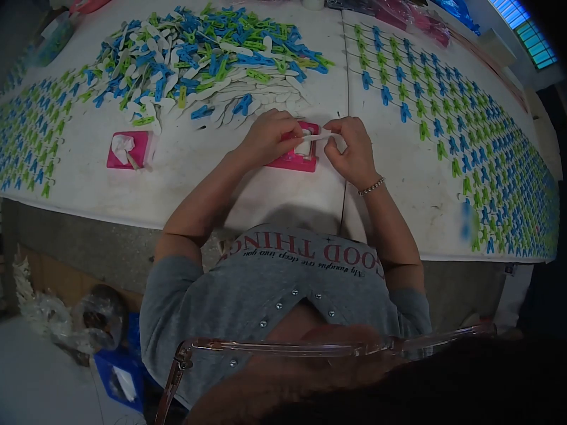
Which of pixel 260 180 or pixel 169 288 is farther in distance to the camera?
pixel 260 180

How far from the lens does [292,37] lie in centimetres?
43.6

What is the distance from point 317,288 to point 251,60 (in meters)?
0.460

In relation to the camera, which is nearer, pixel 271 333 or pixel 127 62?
pixel 271 333

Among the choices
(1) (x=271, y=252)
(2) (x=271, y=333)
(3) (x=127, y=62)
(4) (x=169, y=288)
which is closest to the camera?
(2) (x=271, y=333)

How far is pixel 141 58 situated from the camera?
336mm

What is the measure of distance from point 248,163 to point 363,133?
0.653 ft

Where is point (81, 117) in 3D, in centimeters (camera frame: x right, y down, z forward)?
(-60.3, -30.2, 39.7)

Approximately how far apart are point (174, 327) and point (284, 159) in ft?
1.114

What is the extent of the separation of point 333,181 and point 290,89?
0.225 meters

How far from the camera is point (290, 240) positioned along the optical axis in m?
0.285

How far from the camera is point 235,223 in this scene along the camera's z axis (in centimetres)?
43.1

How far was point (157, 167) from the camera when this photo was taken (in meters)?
0.416

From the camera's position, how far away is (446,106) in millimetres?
449

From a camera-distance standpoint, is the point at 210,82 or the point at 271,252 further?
the point at 210,82

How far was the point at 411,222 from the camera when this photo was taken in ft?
1.479

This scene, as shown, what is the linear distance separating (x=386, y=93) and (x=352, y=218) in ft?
1.031

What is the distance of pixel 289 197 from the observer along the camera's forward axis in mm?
440

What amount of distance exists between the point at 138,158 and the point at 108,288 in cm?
132.3

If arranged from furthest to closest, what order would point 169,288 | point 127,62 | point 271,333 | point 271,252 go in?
point 127,62, point 271,252, point 169,288, point 271,333

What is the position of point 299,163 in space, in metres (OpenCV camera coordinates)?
(0.033, -0.094, 0.415)

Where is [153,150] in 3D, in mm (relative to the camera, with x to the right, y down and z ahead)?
(-290, -144, 417)

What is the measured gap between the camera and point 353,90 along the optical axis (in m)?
0.443
